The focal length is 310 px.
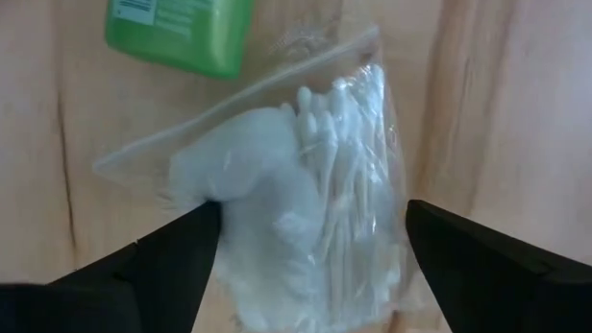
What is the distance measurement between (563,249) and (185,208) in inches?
5.84

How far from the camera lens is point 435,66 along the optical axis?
0.105 m

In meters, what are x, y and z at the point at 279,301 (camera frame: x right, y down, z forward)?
(-0.006, 0.046, 0.107)

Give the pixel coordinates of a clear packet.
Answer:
[302, 195]

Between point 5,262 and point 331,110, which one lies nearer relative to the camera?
point 331,110

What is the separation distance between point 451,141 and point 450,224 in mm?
39

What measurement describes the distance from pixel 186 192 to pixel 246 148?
0.092 ft

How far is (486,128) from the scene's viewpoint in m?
0.111

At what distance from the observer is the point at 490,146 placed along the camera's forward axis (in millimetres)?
113

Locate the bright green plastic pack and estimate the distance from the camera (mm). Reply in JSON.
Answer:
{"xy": [180, 25], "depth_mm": 76}

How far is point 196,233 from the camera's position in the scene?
8.4 centimetres

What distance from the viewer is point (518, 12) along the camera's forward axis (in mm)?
101

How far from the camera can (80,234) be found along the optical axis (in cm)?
11.8

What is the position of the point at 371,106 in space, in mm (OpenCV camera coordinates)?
(24, -19, 99)

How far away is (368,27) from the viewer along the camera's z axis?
0.100 m

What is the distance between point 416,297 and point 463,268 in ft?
0.191

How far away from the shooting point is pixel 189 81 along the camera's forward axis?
10.4cm
